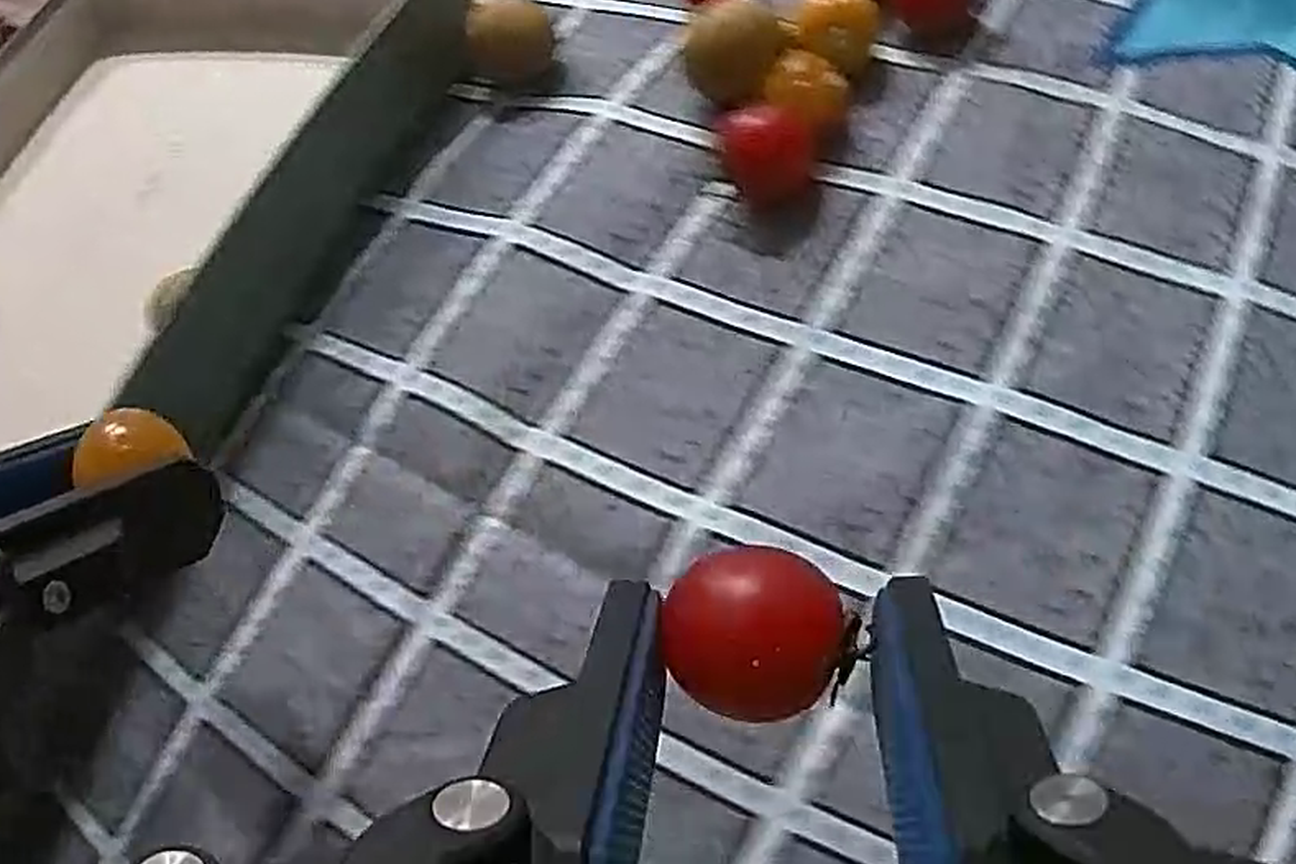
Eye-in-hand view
> How wide is the red tomato seen at (751, 631), so I know how far to open the claw?
approximately 0.9 inches
> The red tomato seen at (751, 631) or the tray seen at (329, 160): which one is nearer the camera?
the red tomato
> need distance the tray seen at (329, 160) to the red tomato seen at (751, 631)
approximately 7.4 inches
